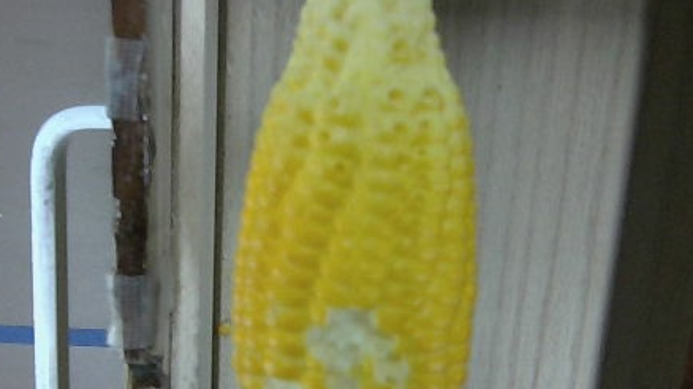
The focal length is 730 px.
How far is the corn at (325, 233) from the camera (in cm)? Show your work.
Actual size ≈ 4.0 cm
Edge pixels: (241, 227), (474, 245)
Apparent size = √((474 - 241)² + (245 - 227)²) = 234 px
Distance from the camera = focal length × actual size / apparent size = 730 × 4.0 / 234 = 12.5 cm
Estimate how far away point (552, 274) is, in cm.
26.4
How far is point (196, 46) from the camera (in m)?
0.210
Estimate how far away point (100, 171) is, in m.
0.373
